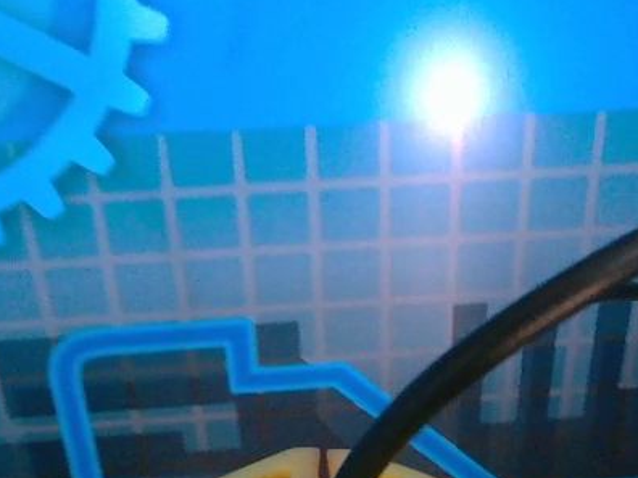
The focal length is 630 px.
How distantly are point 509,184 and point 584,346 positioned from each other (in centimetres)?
11.6

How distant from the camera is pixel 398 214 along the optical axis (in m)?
0.336

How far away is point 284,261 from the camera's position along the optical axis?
0.342 meters

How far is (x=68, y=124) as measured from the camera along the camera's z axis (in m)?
0.309

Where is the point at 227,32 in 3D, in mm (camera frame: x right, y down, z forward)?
(-43, -97, 299)

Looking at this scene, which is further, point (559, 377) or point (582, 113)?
point (559, 377)

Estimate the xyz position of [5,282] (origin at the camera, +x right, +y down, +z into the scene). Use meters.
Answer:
(-0.168, 0.023, 0.336)

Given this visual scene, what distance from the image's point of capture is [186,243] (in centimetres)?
33.5

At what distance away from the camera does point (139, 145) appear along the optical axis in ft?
1.035

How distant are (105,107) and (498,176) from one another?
0.663ft

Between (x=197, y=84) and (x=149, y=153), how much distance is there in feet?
0.140

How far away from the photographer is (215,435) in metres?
0.380

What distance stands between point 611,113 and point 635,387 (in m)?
0.175

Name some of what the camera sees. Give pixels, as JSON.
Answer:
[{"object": "black cable", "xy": [509, 330]}]

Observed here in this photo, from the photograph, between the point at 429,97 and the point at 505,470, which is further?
the point at 505,470

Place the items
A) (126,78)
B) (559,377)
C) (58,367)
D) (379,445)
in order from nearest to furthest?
(379,445), (126,78), (58,367), (559,377)

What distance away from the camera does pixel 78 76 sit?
0.302 m

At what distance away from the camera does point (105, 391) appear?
0.364 meters
